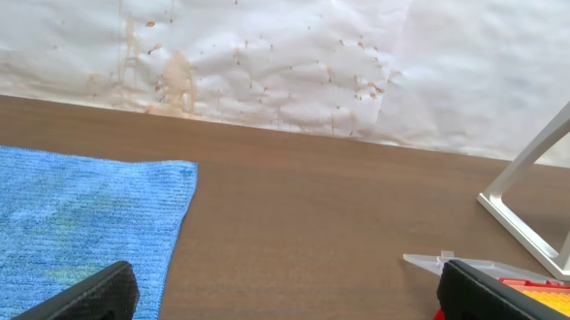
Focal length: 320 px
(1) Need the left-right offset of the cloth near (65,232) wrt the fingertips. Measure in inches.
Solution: Left: 8.9 in
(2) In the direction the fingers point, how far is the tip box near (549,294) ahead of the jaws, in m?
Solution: About 0.137 m
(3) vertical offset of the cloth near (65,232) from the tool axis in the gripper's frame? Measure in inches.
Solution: Down: 4.9 in
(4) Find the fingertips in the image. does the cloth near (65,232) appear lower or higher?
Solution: Higher
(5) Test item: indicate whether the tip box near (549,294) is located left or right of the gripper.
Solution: Right
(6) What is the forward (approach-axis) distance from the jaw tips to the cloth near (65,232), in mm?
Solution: About 163 mm
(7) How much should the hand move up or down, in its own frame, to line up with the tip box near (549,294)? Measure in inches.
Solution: Down: 5.9 in
